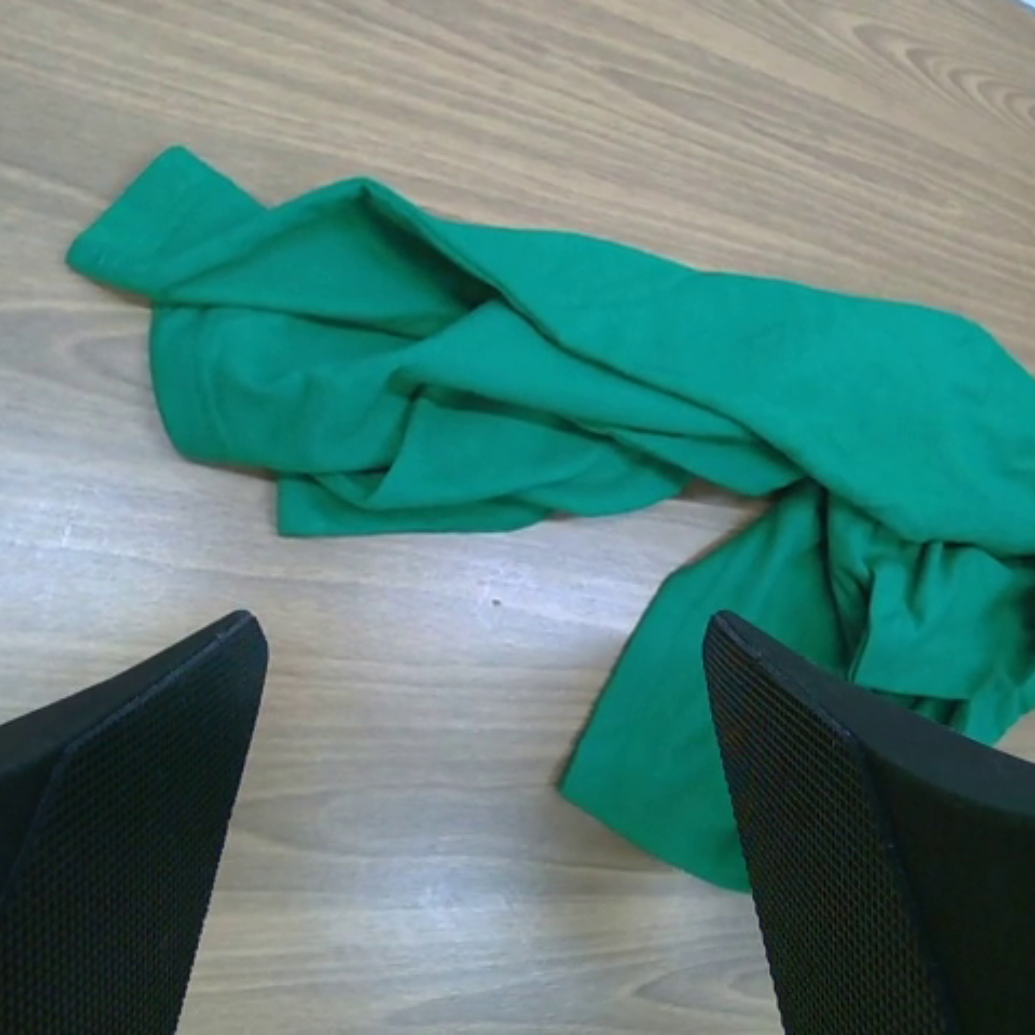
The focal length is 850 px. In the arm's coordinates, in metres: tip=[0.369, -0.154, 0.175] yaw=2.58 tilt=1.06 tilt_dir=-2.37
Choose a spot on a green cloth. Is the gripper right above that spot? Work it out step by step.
Green cloth: pixel (434, 376)
Where the gripper would land: (318, 639)
Gap right in the picture ≈ 0.032 m
Gap up in the picture ≈ 0.091 m
Picture right, in the arm's axes = (cos(yaw), sin(yaw)) = (cos(2.58), sin(2.58)) = (-0.846, 0.533)
Picture up, in the arm's axes = (-sin(yaw), cos(yaw)) = (-0.533, -0.846)
Move = gap right × picture right + gap up × picture up = 0.032 × (-0.846, 0.533) + 0.091 × (-0.533, -0.846) = (-0.076, -0.060) m
New position = tip + move = (0.369, -0.154) + (-0.076, -0.060) = (0.293, -0.214) m
Length of the move = √((-0.076)² + (-0.060)²) = 0.097 m
Lined up (within 0.02 m)? 0.097 ≥ 0.02, so no
